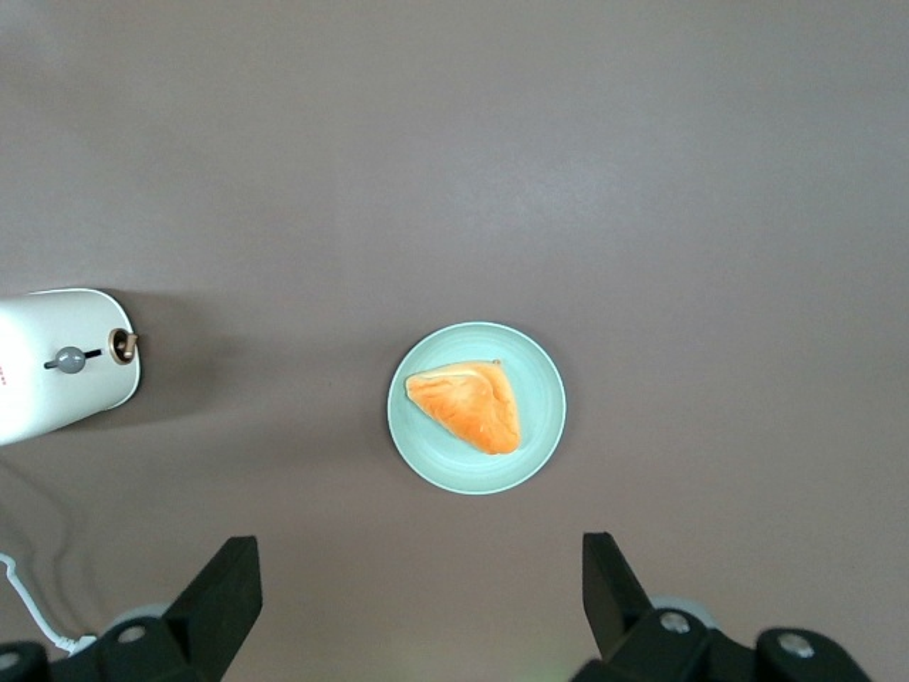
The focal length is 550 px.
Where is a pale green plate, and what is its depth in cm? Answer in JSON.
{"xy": [452, 465], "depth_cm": 63.4}
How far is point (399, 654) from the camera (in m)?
0.681
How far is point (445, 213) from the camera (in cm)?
60.4
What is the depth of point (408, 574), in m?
0.665
